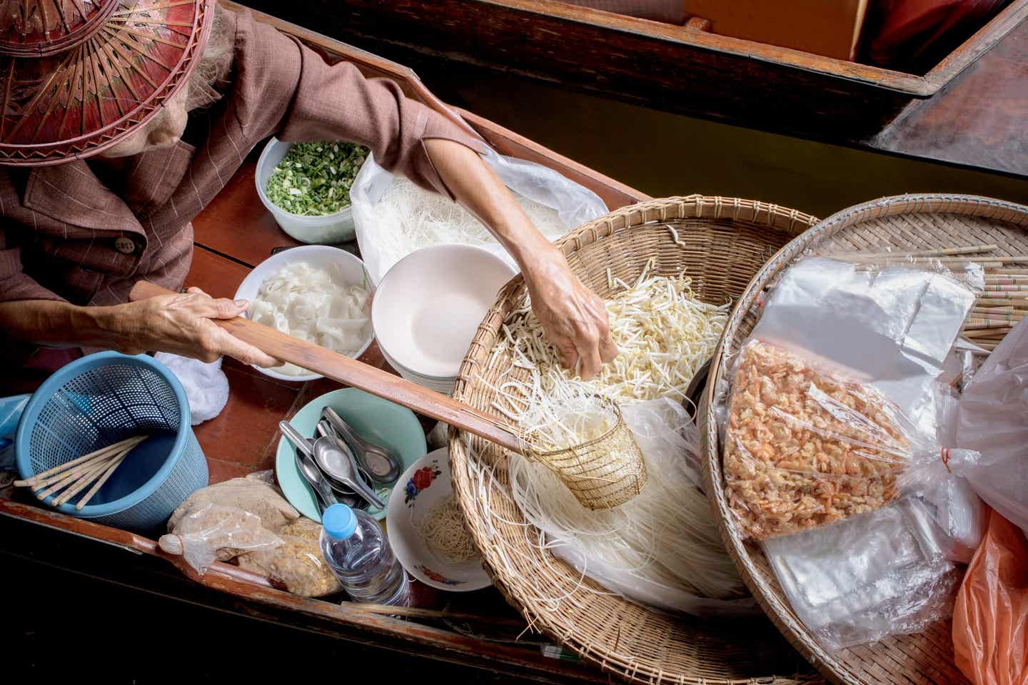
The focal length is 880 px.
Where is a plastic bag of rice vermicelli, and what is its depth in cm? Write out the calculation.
Position in the image: (446, 221)
Opposite edges: (354, 221), (596, 196)
Span in the image = √((596 − 354)² + (221 − 196)²) = 243 px
True span ≈ 29.5 cm
Depth = focal length × true span / span in the image = 880 × 29.5 / 243 = 106.8 cm
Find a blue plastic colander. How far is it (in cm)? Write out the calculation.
Position in the image: (109, 420)
Opposite edges: (43, 383), (191, 492)
Span in the image = √((191 − 43)² + (492 − 383)²) = 184 px
True span ≈ 19.0 cm
Depth = focal length × true span / span in the image = 880 × 19.0 / 184 = 90.9 cm
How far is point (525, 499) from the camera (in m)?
0.833
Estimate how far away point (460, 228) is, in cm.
108.2
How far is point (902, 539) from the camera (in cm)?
69.6
